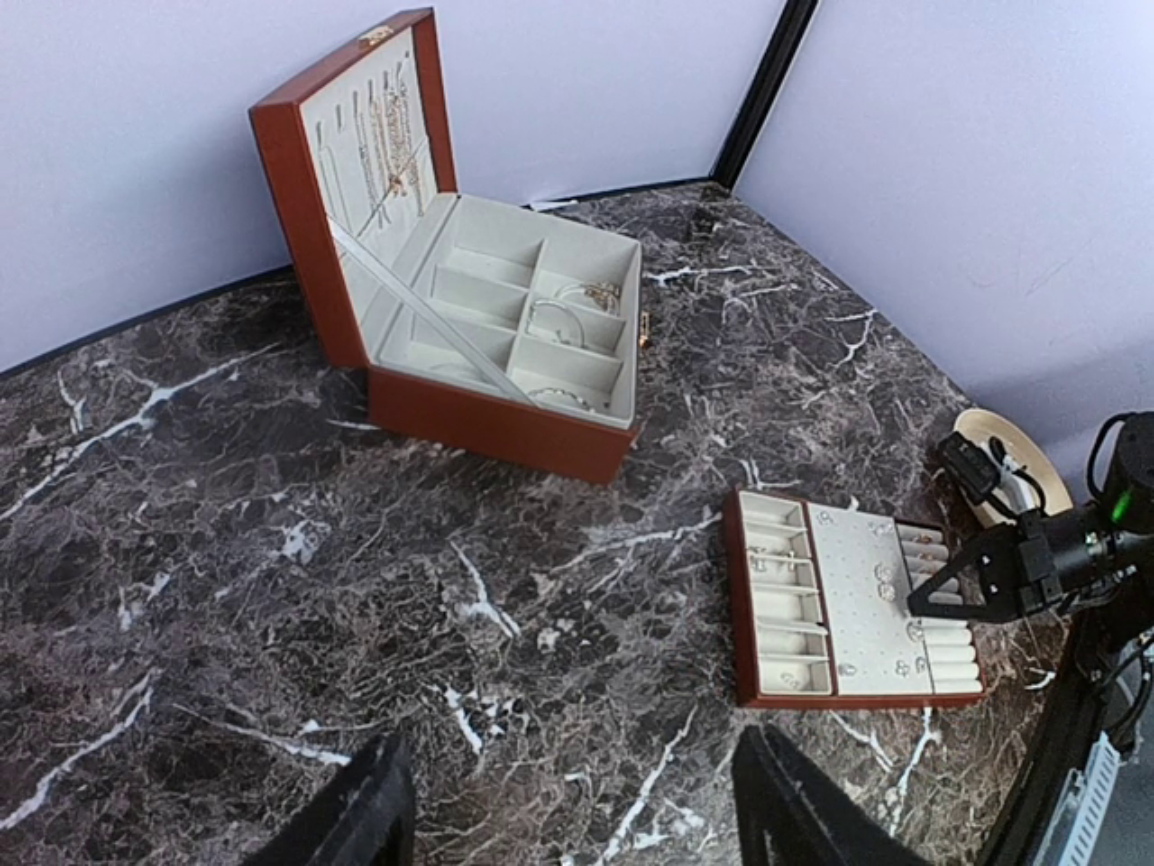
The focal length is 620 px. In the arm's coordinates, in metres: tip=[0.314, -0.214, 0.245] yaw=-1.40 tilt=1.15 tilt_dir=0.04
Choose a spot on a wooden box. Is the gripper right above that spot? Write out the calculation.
Wooden box: at (826, 635)
Spot straight below the gripper: (453, 840)
Error right in the picture ≈ 0.229 m
Error up in the picture ≈ 0.121 m
Picture right, in the arm's axes = (cos(yaw), sin(yaw)) = (cos(-1.40), sin(-1.40)) = (0.170, -0.985)
Picture up, in the arm's axes = (-sin(yaw), cos(yaw)) = (0.985, 0.170)
Move = error right × picture right + error up × picture up = 0.229 × (0.170, -0.985) + 0.121 × (0.985, 0.170) = (0.158, -0.205) m
New position = tip + move = (0.314, -0.214) + (0.158, -0.205) = (0.472, -0.419) m
Distance to move = √(0.158² + (-0.205)²) = 0.259 m
Lined up (within 0.02 m)? 0.259 ≥ 0.02, so no
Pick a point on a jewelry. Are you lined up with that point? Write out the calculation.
Jewelry: at (543, 302)
Spot straight below the gripper: (453, 840)
Error right in the picture ≈ 0.035 m
Error up in the picture ≈ 0.383 m
Picture right, in the arm's axes = (cos(yaw), sin(yaw)) = (cos(-1.40), sin(-1.40)) = (0.170, -0.985)
Picture up, in the arm's axes = (-sin(yaw), cos(yaw)) = (0.985, 0.170)
Move = error right × picture right + error up × picture up = 0.035 × (0.170, -0.985) + 0.383 × (0.985, 0.170) = (0.383, 0.031) m
New position = tip + move = (0.314, -0.214) + (0.383, 0.031) = (0.697, -0.183) m
Distance to move = √(0.383² + 0.031²) = 0.384 m
Lined up (within 0.02 m)? 0.384 ≥ 0.02, so no
